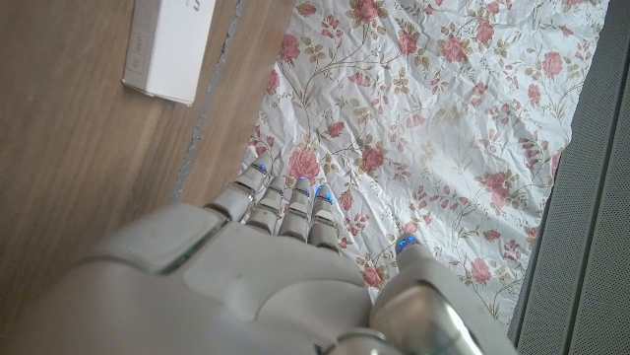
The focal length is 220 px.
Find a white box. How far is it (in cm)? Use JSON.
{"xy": [168, 48], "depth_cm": 14.8}
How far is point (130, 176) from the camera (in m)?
0.174
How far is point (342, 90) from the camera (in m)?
0.537
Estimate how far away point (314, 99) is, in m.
0.538
